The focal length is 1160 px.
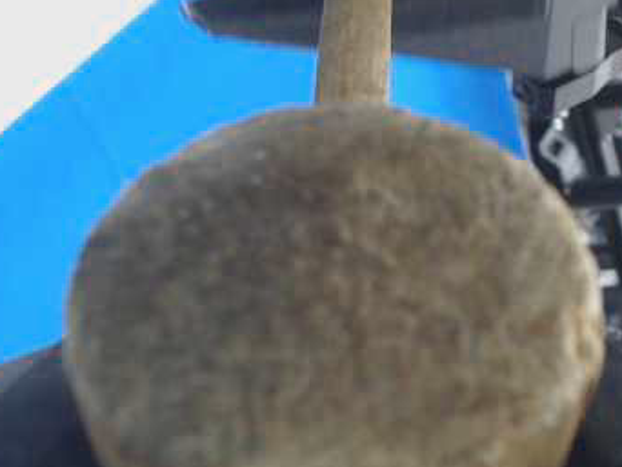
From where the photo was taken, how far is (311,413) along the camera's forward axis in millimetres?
77

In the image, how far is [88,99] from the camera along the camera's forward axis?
416mm

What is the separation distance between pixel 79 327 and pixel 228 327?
12 mm

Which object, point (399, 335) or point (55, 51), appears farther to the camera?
point (55, 51)

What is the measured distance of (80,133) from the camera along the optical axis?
0.411 meters

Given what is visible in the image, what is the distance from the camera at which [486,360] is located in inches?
3.18

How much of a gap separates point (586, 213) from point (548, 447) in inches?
29.71

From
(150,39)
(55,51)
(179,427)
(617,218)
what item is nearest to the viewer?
(179,427)

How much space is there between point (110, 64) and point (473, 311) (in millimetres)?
363

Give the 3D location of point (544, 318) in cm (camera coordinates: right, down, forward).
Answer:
(1.7, 0.6, 8.4)

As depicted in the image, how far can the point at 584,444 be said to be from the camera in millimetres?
104

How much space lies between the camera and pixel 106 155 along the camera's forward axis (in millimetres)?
423

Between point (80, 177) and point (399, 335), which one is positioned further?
point (80, 177)

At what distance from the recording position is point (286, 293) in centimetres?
8.1

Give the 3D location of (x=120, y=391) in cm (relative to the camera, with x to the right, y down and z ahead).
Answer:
(-1.3, 1.1, 7.9)

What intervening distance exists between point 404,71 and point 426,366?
57.2 cm

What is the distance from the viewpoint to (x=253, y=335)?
0.262 feet

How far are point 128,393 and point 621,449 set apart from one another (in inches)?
1.78

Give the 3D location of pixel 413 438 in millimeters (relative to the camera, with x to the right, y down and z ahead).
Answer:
(7, 14, 77)

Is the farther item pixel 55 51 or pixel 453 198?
pixel 55 51

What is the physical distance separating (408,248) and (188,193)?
0.017m

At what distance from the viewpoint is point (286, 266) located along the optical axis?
83 mm

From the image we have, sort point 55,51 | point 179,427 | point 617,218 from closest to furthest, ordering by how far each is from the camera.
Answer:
point 179,427 < point 55,51 < point 617,218
